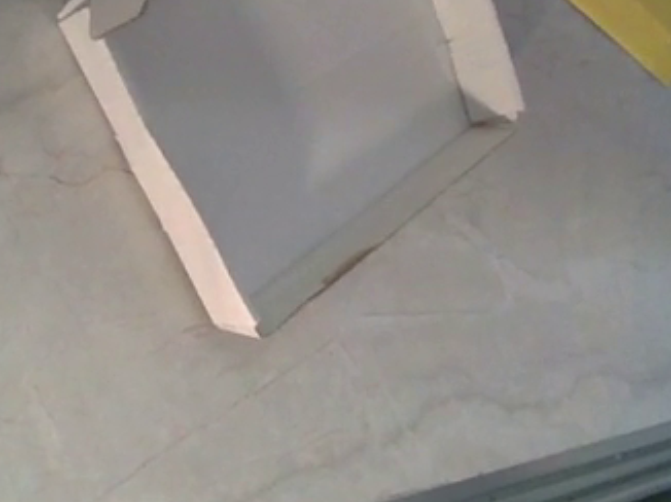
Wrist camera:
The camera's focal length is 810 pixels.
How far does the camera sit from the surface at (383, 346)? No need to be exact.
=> 40 cm.
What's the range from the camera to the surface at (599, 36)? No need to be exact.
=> 53 cm.
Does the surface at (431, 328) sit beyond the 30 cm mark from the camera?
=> Yep.
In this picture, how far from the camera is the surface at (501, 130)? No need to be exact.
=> 43 cm.
